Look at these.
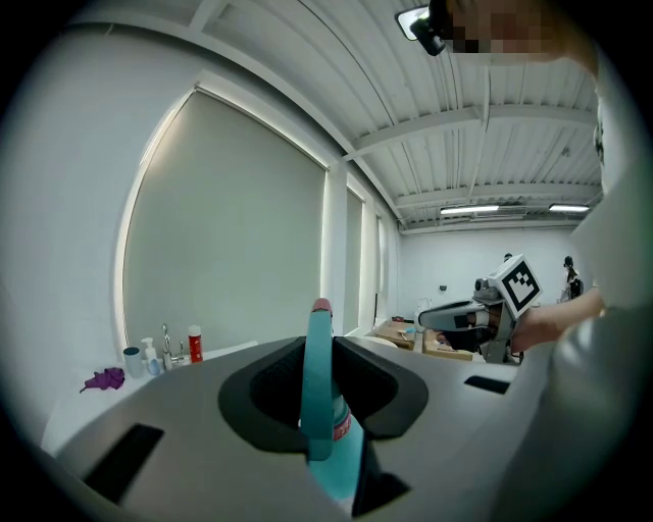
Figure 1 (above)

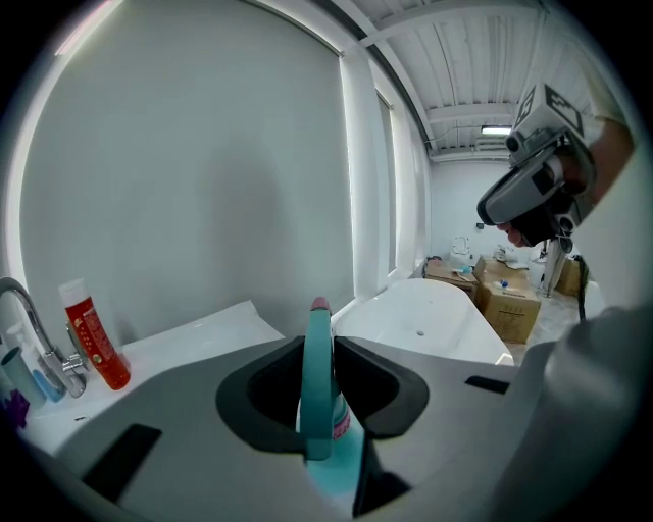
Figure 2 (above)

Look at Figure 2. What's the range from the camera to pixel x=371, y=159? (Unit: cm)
85 centimetres
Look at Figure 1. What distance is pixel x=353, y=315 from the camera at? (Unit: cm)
217 centimetres
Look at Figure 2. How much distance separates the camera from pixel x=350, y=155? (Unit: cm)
91 centimetres
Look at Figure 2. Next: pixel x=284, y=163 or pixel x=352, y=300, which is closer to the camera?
pixel x=284, y=163
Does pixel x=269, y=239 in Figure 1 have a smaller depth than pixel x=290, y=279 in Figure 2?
no
